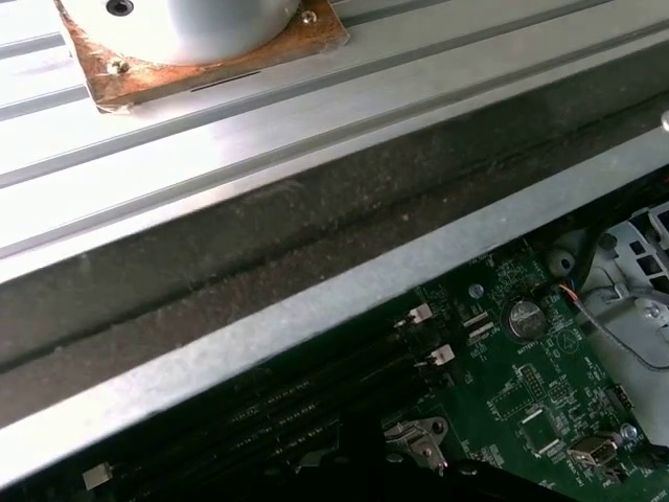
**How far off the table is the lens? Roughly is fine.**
212 mm.

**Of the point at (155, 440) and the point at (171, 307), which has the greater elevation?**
The point at (171, 307).

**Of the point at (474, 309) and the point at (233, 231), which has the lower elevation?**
The point at (474, 309).

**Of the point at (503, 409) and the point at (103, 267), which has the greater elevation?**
The point at (103, 267).

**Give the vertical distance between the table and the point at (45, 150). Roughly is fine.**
0 mm.

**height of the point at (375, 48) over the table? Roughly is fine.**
0 mm.

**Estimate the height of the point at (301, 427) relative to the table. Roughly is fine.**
21 mm.

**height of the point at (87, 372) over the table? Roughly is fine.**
168 mm.

